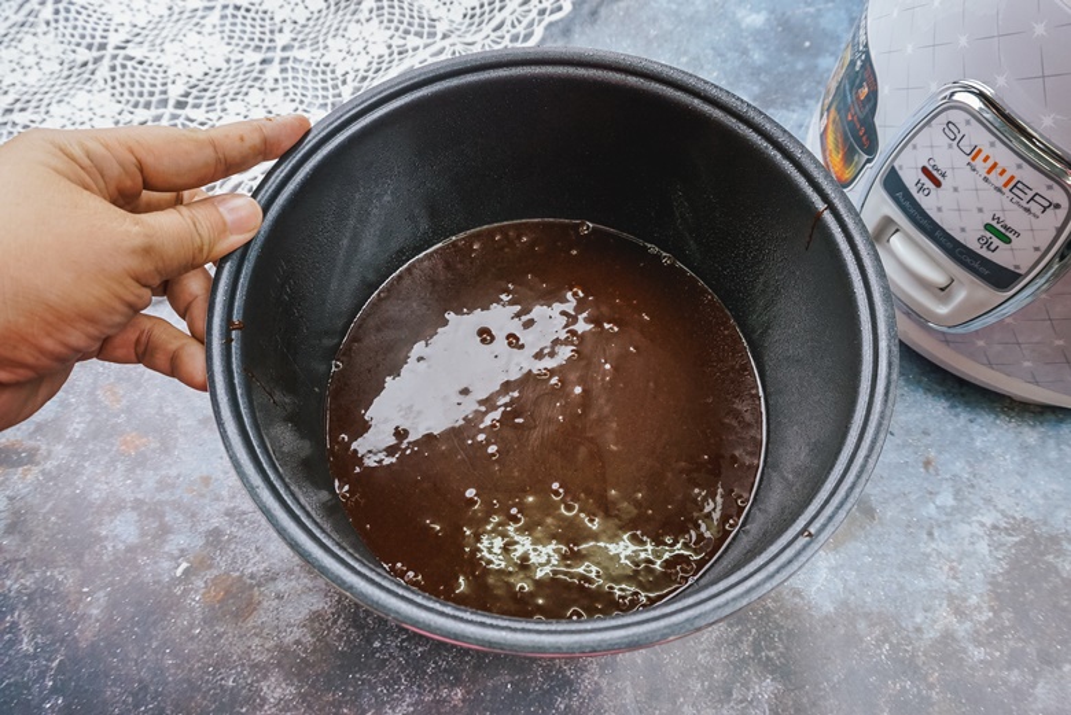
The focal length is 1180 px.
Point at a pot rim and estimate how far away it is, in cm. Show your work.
Location: (558, 630)
Opposite edges: (217, 411), (893, 372)
Size in pixels = √((893 − 217)² + (411 − 372)²) = 677 px
Actual size ≈ 21.9 cm
Distance from the camera = focal length × actual size / size in pixels = 1180 × 21.9 / 677 = 38.2 cm
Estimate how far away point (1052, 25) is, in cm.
38.4
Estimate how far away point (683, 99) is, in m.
0.44
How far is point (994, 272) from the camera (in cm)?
43.7
